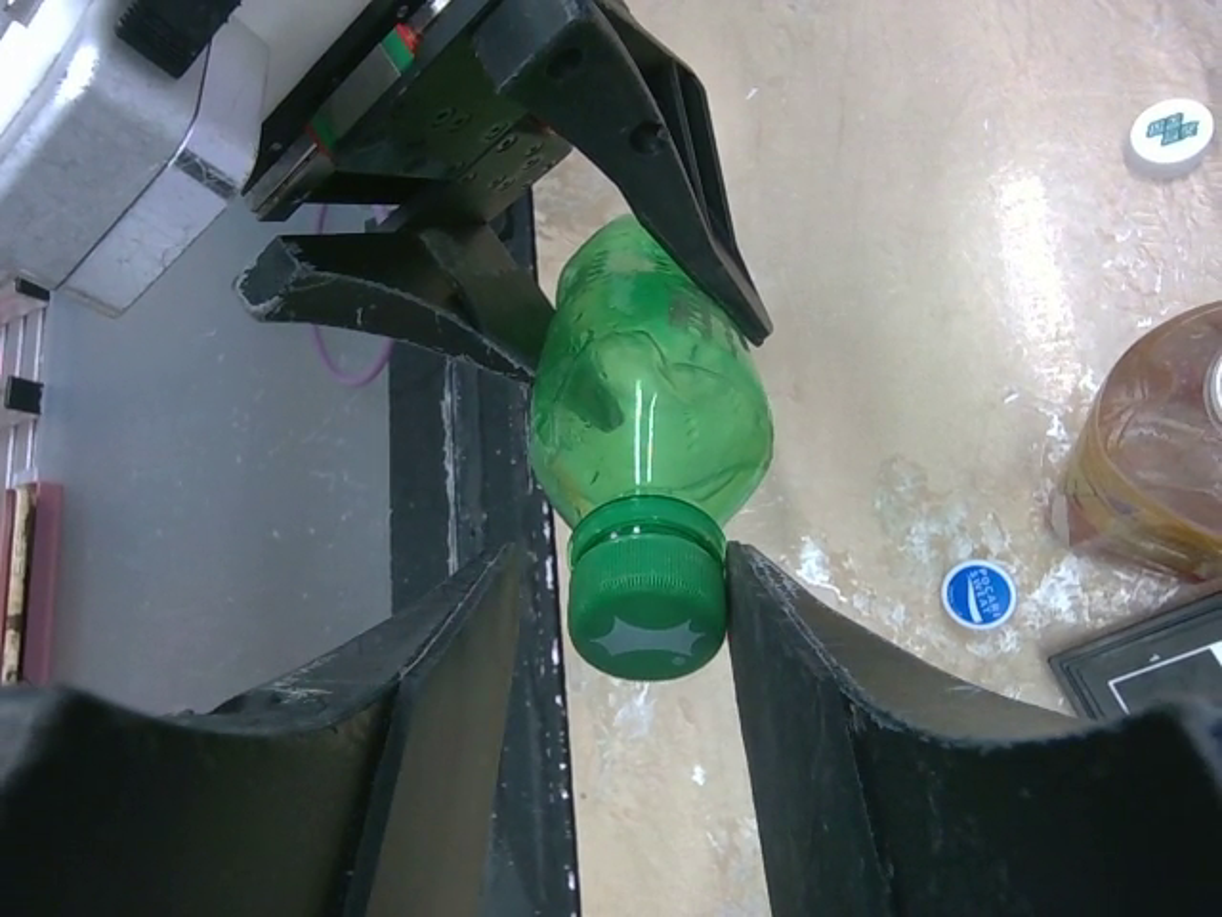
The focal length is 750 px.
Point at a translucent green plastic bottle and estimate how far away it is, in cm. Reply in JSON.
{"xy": [652, 419], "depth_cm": 16.2}
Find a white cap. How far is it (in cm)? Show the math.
Location: (1173, 132)
Opposite edges: (1165, 179), (1176, 99)
Apparent size = √((1176 - 1165)² + (179 - 99)²) = 81 px
Physical size ≈ 3.2 cm
Distance from the camera = focal length × physical size / apparent size = 750 × 3.2 / 81 = 29.6 cm
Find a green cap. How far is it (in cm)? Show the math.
Location: (646, 591)
Opposite edges: (648, 497), (648, 679)
Apparent size = 679 - 497 = 182 px
Physical size ≈ 3.4 cm
Distance from the camera = focal length × physical size / apparent size = 750 × 3.4 / 182 = 14.0 cm
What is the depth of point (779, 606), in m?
0.106
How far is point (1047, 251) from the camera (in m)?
0.334
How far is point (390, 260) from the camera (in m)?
0.187
